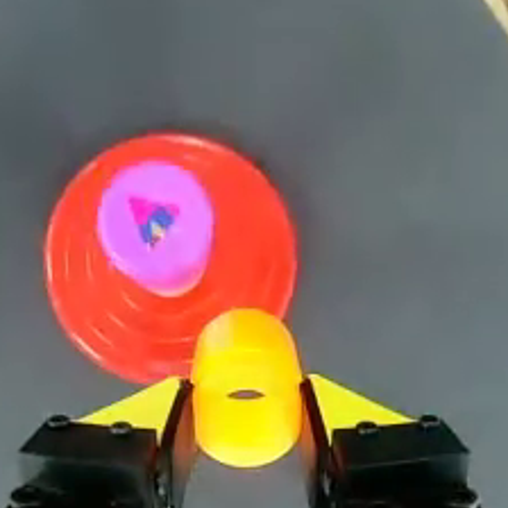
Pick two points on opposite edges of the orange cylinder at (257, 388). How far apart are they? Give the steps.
True size ~ 2.3 cm
Opposite edges: (193, 388), (300, 388)
Size in pixels = 300 - 193 = 107 px
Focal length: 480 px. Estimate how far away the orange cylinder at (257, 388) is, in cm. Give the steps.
Depth = focal length * true size / size in pixels = 480 * 2.3 / 107 = 10.3 cm
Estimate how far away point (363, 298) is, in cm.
34.6
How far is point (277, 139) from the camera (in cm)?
35.3
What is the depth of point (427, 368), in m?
0.346
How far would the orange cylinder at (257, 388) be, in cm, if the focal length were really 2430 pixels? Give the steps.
Depth = focal length * true size / size in pixels = 2430 * 2.3 / 107 = 52.2 cm
